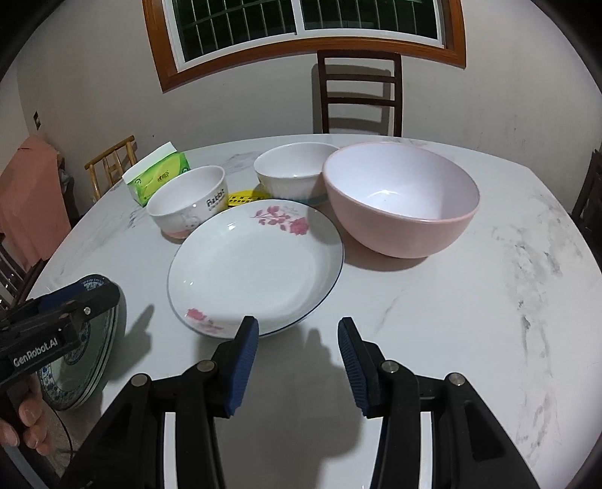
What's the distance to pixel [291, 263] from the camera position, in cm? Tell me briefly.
Along the camera's viewing axis, pixel [291, 263] is 23.5 centimeters out.
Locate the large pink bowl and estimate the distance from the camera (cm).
[401, 199], 25.4 centimeters
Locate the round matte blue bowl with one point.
I can't spot any round matte blue bowl.
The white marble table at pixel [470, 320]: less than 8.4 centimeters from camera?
no
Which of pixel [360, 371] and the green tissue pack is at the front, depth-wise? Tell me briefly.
Depth-wise, of pixel [360, 371] and the green tissue pack, the nearer is pixel [360, 371].
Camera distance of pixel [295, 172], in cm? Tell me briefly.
Pixel [295, 172] sits 32.2 centimeters from the camera.
